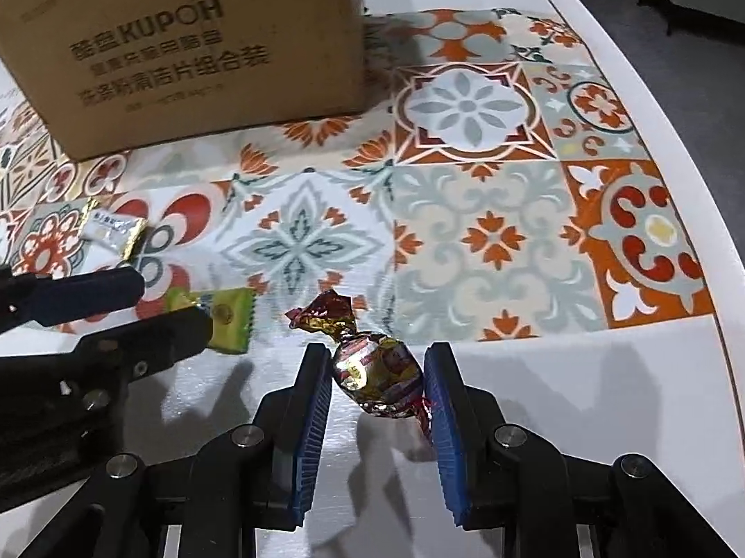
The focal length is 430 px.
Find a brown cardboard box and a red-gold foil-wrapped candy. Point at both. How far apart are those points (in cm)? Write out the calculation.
Brown cardboard box: at (207, 8), depth ≈ 18.2 cm
Red-gold foil-wrapped candy: at (377, 371), depth ≈ 10.8 cm
Difference in the image plane ≈ 17.5 cm
Depth difference = 18.2 − 10.8 = 7.4 cm
Distance = √(difference in the image plane² + depth difference²) = √(17.5² + 7.4²) = 19.0 cm
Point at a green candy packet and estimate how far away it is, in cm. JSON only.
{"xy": [230, 308], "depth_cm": 18.2}
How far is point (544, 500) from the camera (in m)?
0.06
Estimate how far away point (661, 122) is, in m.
0.22
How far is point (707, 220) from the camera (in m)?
0.18
